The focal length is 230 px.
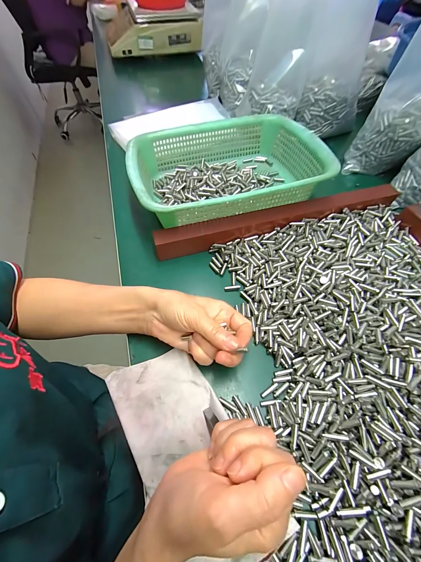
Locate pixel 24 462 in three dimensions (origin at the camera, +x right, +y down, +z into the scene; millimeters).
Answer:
(-112, 110, 142)

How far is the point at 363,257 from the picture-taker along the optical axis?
0.326 m

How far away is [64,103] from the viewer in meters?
1.994

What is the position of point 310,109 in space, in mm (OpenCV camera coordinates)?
(209, -359, 491)

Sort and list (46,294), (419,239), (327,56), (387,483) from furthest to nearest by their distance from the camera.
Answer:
(327,56) > (419,239) > (46,294) > (387,483)

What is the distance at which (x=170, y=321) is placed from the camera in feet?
0.768

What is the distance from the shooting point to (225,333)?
0.722 ft

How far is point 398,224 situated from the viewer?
37.1 cm

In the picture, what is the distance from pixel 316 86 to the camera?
491mm

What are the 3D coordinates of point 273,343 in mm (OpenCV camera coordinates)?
(73, 72, 270)

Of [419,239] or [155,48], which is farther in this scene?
[155,48]

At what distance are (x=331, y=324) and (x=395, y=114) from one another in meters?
0.398

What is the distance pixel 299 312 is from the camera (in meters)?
0.288

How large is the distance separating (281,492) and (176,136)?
48.7 cm

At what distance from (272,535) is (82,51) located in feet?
7.743

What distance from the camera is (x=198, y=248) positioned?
34.5cm

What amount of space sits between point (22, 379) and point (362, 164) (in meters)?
0.597

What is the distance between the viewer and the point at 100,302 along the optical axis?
27.1 cm

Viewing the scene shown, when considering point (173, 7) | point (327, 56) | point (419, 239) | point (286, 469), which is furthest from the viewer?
point (173, 7)

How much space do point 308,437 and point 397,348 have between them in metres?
0.131

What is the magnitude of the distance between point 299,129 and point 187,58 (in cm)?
71.1

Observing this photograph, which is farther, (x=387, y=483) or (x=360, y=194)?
(x=360, y=194)

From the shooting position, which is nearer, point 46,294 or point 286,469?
point 286,469
